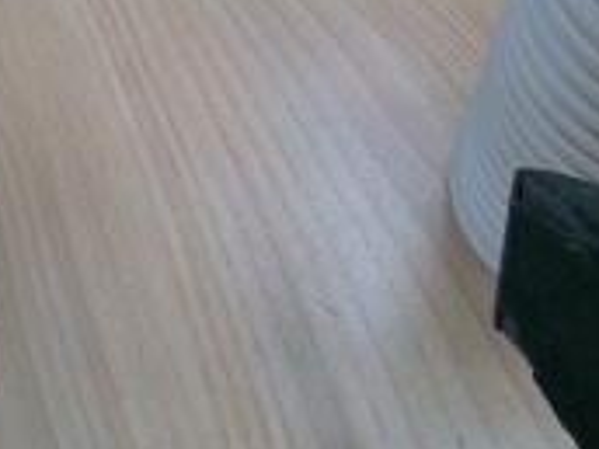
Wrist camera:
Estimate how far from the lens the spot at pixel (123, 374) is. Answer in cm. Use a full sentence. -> The camera is separated from the spot at pixel (123, 374) by 17.6 cm.
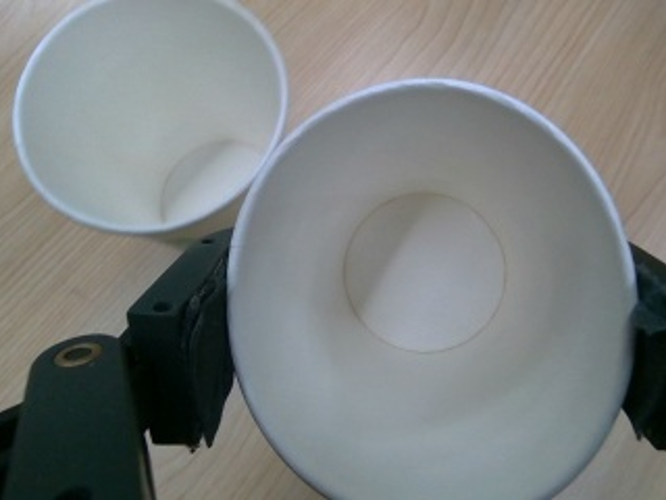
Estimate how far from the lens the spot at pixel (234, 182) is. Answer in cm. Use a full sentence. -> The camera is separated from the spot at pixel (234, 182) by 20.0 cm.
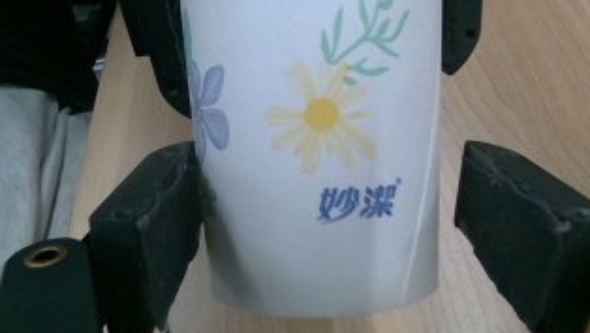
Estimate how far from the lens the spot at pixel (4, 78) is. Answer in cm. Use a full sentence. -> The camera is separated from the spot at pixel (4, 78) by 27.8 cm.
